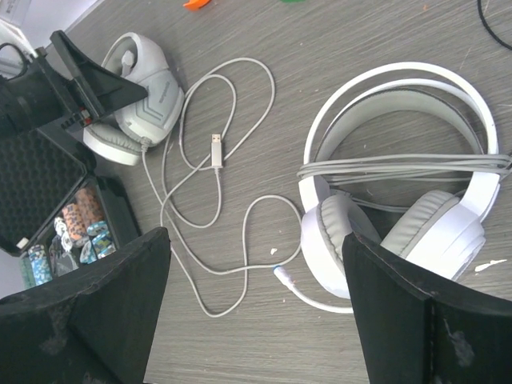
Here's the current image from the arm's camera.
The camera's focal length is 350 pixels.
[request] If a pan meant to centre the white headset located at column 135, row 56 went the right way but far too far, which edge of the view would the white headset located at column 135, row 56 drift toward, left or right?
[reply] right
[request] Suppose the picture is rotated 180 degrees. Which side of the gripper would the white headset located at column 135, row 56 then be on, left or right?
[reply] right
